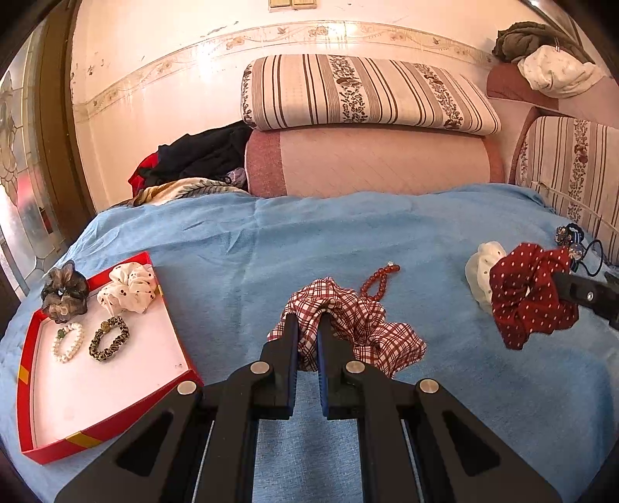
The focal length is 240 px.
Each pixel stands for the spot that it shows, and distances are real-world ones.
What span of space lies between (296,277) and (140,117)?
38.87 inches

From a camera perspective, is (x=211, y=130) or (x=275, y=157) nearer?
(x=275, y=157)

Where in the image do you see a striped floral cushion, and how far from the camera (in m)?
[364,93], 0.458 m

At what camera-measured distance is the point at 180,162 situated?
620 millimetres

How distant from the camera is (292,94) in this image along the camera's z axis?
0.458 meters

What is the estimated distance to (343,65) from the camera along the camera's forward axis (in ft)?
1.629

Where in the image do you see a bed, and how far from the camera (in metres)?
(348,232), 0.369 metres

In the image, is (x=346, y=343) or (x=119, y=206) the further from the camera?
(x=119, y=206)

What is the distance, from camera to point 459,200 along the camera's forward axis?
0.484 m

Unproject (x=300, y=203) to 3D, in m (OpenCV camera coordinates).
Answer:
(-0.017, -0.122, 0.507)

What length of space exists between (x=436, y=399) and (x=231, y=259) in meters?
0.317

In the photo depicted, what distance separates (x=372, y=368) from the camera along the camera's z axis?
76mm

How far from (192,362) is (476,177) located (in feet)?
2.578

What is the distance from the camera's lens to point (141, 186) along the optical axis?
0.621m

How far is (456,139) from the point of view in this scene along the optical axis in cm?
52.1

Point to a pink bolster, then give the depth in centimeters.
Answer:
(371,163), 54.5 centimeters

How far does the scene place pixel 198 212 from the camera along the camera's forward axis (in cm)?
48.6

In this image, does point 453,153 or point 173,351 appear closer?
point 173,351

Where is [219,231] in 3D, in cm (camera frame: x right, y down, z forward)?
(-16.4, -5.1, 41.8)

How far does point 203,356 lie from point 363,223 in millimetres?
309
